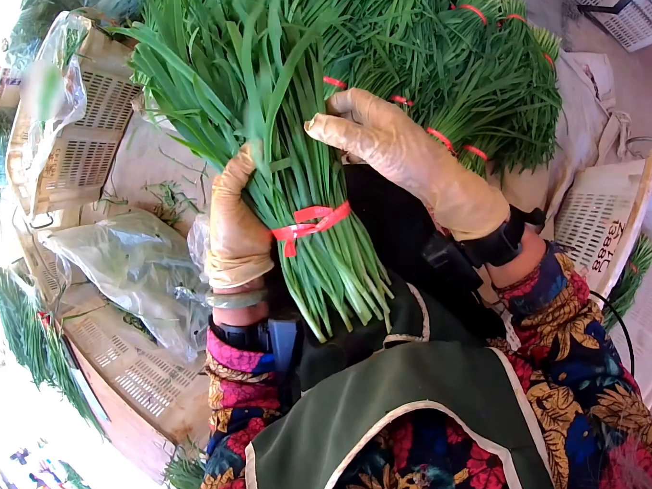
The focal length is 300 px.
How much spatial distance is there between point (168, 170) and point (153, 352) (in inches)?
23.72

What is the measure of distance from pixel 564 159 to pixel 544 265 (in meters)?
0.624

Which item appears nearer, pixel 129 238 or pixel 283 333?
pixel 283 333

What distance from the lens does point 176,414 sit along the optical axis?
0.670 m

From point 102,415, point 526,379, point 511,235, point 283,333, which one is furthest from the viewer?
point 102,415

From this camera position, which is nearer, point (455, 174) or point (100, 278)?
point (455, 174)

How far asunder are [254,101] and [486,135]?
0.582 metres

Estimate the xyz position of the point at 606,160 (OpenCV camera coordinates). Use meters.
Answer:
(0.895, -0.264, 0.583)

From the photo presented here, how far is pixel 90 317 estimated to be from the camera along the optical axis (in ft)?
2.416

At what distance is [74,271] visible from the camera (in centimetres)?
75.8

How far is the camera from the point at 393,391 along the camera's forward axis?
0.166m

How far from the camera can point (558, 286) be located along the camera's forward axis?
0.682 ft

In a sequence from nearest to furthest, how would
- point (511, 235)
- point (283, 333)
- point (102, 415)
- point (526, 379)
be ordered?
point (526, 379), point (511, 235), point (283, 333), point (102, 415)

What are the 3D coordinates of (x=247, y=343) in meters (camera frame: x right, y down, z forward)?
(-0.080, 0.101, 0.282)

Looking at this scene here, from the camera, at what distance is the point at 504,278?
0.242m

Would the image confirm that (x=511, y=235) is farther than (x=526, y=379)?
Yes

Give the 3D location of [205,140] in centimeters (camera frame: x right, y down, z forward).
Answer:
(-10.6, -9.0, 23.2)

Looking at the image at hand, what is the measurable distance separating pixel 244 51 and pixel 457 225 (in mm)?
234

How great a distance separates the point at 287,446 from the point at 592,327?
29.2cm

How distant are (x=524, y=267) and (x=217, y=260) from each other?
11.08 inches

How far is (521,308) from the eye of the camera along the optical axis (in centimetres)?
23.9

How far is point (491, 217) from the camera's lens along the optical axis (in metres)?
0.210

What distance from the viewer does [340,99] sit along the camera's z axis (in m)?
0.252
